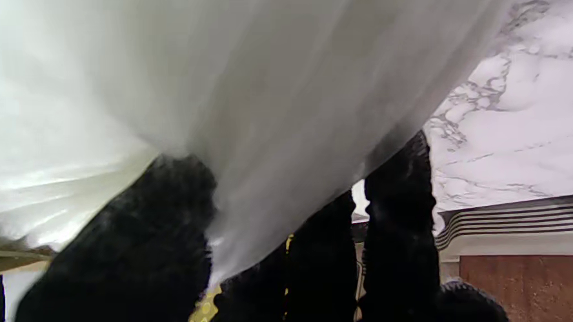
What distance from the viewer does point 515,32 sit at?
160 millimetres

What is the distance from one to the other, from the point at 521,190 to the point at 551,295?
12.8 cm

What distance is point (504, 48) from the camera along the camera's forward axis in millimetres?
169

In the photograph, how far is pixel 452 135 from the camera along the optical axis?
0.828 ft

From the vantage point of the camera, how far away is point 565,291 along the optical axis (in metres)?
0.335

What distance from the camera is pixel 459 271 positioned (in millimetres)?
420

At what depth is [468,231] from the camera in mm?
428

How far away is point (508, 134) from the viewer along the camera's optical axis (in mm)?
241

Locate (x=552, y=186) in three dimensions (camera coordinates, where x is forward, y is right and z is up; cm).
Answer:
(31.9, 26.2, -2.4)

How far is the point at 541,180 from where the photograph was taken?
0.309 meters

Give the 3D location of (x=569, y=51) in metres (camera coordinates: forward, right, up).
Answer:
(0.165, 0.139, 0.054)

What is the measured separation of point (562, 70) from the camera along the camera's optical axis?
17.7cm

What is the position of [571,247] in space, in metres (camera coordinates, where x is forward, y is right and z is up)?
(0.344, 0.311, -0.093)
